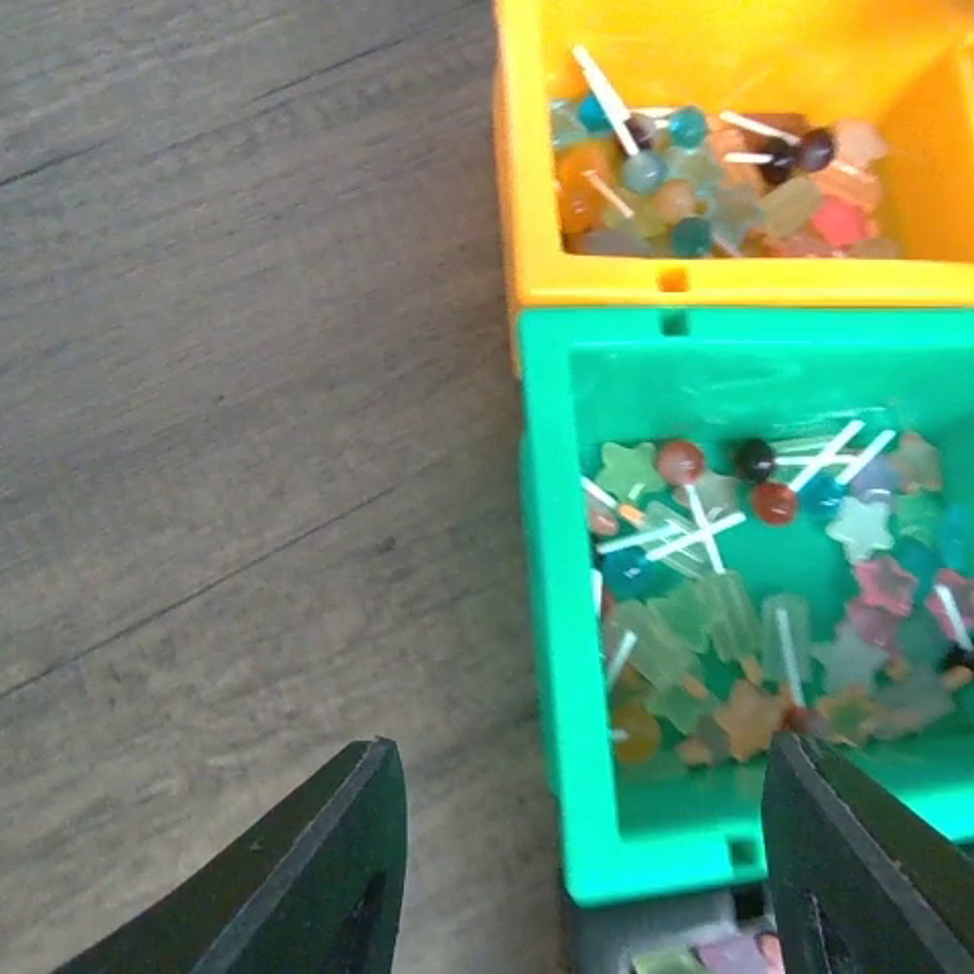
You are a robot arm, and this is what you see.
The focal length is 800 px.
The distance separating the green plastic bin at pixel (711,376) from the fingertips is thirteen centimetres.
In the tool frame, the up-or-down offset from the tool line to the orange bin at pixel (901,65) is nine centimetres up.
The TCP must translate sideways to align with the orange bin at pixel (901,65), by eleven centimetres to the right.
